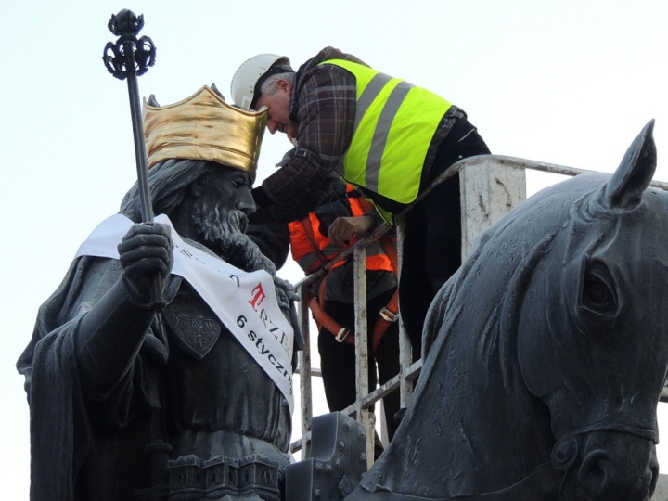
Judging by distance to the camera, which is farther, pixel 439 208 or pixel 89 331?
pixel 439 208

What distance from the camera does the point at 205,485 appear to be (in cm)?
632

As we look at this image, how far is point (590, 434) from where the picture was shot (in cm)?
467

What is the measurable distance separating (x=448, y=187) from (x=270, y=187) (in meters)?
0.93

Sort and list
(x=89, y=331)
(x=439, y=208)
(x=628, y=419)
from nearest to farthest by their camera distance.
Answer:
(x=628, y=419)
(x=89, y=331)
(x=439, y=208)

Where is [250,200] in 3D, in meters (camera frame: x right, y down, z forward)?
(-0.34, -0.20, 7.54)

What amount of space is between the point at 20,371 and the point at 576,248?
253 cm

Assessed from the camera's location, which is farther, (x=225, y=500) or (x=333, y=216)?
(x=333, y=216)

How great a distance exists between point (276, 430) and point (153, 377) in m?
0.50

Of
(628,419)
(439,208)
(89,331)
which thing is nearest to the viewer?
(628,419)

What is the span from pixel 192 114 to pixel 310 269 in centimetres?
359

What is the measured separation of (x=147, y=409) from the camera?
6.47 m

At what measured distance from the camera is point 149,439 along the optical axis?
647 centimetres

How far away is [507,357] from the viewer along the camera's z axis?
4924mm

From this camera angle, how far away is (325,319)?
35.7 feet

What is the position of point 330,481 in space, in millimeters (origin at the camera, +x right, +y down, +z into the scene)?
(-10, 683, 5477)

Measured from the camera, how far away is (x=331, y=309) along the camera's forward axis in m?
10.9

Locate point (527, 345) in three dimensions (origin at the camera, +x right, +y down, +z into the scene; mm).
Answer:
(508, 250, 4849)

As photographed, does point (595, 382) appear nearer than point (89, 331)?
Yes

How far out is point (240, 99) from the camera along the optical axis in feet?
34.5

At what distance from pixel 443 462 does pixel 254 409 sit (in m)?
1.76

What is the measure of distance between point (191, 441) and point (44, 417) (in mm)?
562

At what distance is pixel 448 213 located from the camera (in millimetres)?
9524
